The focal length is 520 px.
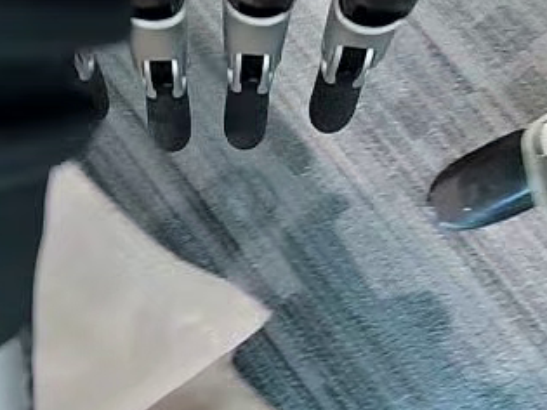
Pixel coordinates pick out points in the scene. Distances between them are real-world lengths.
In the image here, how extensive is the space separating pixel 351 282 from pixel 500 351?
166mm

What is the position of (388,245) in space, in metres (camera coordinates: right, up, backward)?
(0.122, -0.046, -0.582)

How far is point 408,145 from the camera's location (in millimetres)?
579

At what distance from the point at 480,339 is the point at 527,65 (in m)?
0.274

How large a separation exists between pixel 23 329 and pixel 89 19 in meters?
0.038

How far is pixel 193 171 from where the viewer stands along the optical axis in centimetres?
63.3

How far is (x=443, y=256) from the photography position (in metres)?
0.574

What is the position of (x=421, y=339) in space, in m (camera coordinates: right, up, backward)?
(0.158, -0.146, -0.574)

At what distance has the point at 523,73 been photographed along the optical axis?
1.821 ft

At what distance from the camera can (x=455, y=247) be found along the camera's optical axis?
1.879ft

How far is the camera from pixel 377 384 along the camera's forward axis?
57.9 cm

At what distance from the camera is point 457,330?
1.862ft

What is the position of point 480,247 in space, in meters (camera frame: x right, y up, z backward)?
(0.211, -0.046, -0.568)

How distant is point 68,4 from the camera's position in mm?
53

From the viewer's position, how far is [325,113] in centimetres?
17.8

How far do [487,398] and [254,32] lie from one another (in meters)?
0.535
